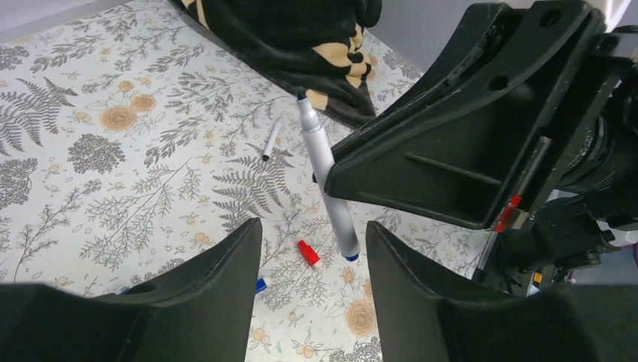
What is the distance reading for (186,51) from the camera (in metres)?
0.520

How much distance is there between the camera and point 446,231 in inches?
19.81

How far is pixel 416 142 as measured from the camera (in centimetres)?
13.4

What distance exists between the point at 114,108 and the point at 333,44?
0.342 metres

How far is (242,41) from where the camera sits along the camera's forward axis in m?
0.529

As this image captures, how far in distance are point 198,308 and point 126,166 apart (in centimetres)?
40.2

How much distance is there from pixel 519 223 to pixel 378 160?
7.8cm

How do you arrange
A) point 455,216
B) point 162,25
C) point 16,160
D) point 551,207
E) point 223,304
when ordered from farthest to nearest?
1. point 162,25
2. point 551,207
3. point 16,160
4. point 455,216
5. point 223,304

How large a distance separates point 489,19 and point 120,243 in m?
0.398

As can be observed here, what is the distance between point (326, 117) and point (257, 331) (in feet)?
1.111

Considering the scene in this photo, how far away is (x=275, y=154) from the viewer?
478mm

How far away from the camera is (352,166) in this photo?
12.7 centimetres

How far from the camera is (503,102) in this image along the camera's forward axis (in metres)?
0.138

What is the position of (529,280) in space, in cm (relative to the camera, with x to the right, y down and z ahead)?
(32.8, 15.4, 49.6)

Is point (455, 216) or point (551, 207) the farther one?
point (551, 207)

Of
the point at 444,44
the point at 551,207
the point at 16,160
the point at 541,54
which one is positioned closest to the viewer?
the point at 541,54

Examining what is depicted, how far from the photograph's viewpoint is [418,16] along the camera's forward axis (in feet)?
2.153

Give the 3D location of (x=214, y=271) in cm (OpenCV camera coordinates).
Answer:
(-2.8, 2.4, 8.5)

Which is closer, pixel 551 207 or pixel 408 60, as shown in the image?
pixel 551 207

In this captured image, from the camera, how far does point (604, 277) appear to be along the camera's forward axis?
0.553m

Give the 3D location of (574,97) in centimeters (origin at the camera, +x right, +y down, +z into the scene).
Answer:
(11.1, -3.6, 14.0)

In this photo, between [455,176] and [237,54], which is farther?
[237,54]

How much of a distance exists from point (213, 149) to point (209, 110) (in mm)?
69
